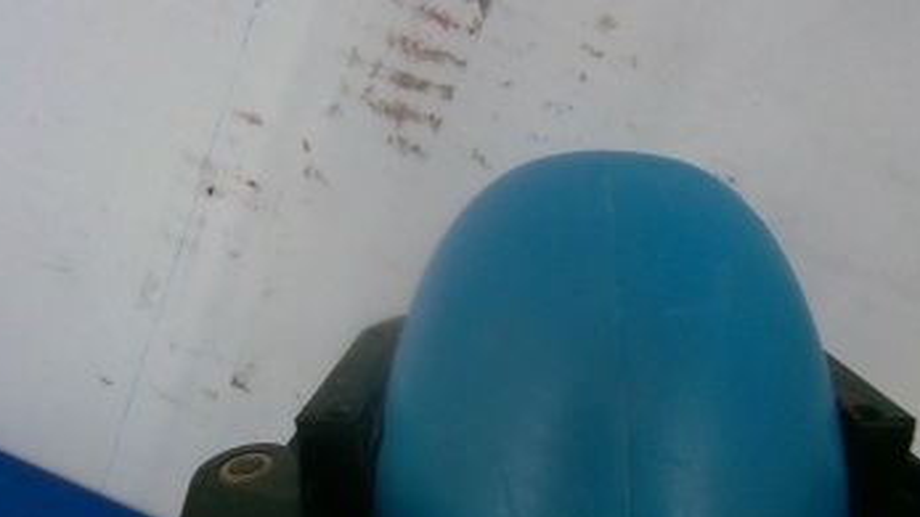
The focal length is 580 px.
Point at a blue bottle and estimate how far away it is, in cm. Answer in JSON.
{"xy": [613, 399], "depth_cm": 6.9}
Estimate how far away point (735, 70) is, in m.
0.20
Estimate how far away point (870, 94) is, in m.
0.20
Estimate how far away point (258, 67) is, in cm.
20.3
